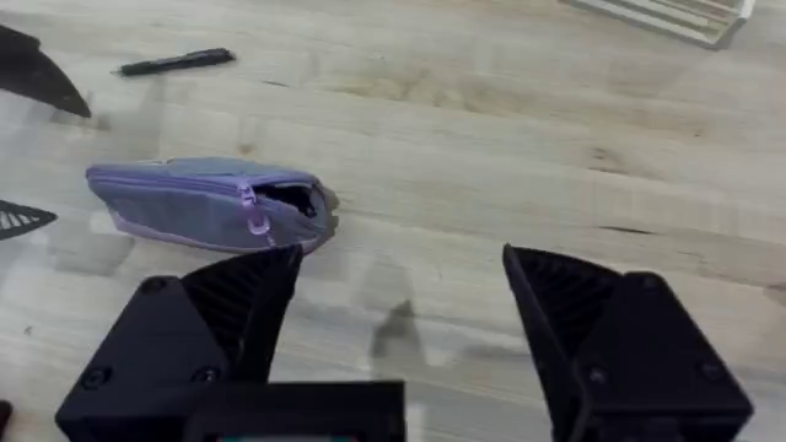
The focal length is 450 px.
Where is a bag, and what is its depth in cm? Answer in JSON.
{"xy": [210, 203], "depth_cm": 38.4}
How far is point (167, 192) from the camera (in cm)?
38.7
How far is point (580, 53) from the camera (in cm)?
50.4
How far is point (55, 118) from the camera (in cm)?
51.7
